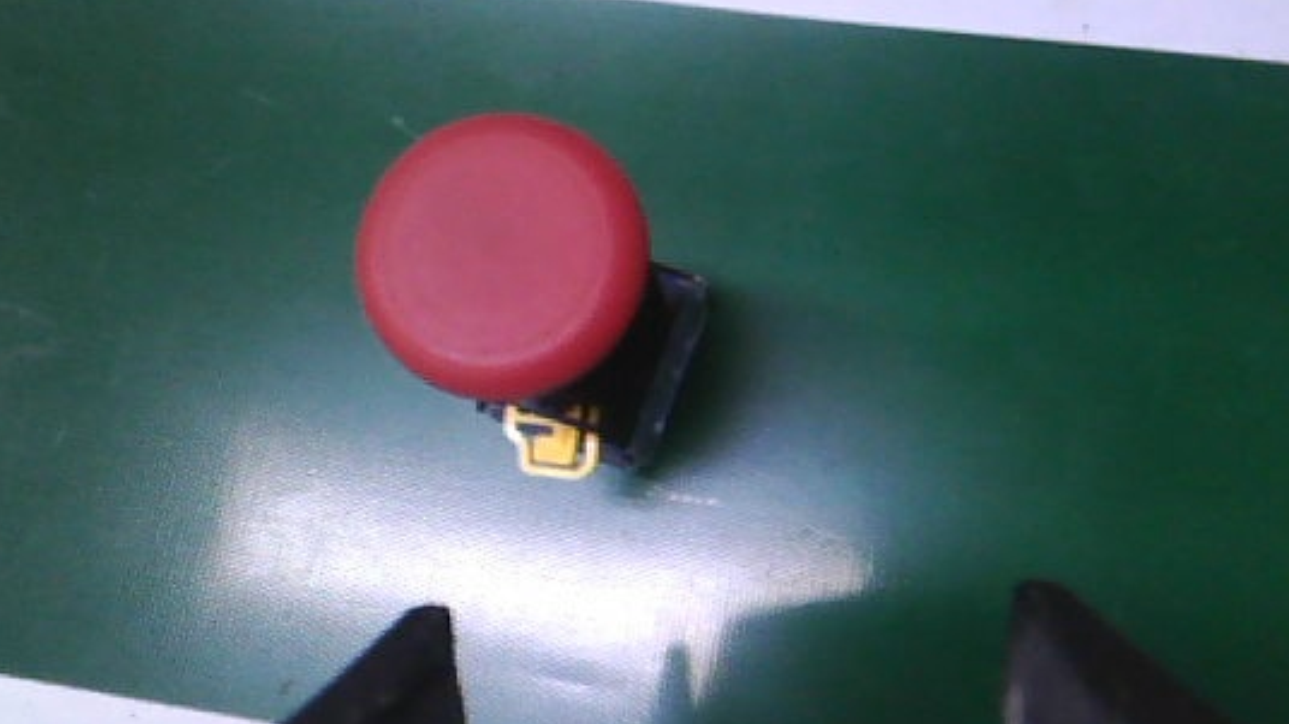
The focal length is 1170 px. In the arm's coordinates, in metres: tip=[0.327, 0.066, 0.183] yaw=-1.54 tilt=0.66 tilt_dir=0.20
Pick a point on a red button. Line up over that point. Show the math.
Red button: pixel (503, 253)
Where the gripper would land: (815, 697)
Error right in the picture ≈ -0.029 m
Error up in the picture ≈ 0.052 m
Picture right, in the arm's axes = (cos(yaw), sin(yaw)) = (cos(-1.54), sin(-1.54)) = (0.031, -1.000)
Picture up, in the arm's axes = (-sin(yaw), cos(yaw)) = (1.000, 0.031)
Move = error right × picture right + error up × picture up = -0.029 × (0.031, -1.000) + 0.052 × (1.000, 0.031) = (0.051, 0.031) m
New position = tip + move = (0.327, 0.066) + (0.051, 0.031) = (0.378, 0.097) m
Length of the move = √(0.051² + 0.031²) = 0.060 m
Already lined up (within 0.02 m)? 0.060 ≥ 0.02, so no
